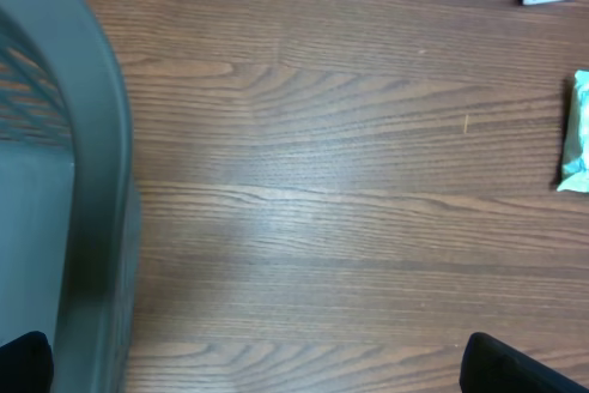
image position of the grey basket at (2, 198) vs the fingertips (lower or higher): higher
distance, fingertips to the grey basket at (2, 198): 35.4 centimetres
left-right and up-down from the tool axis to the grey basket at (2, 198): 23.0 centimetres left / 7.1 centimetres down
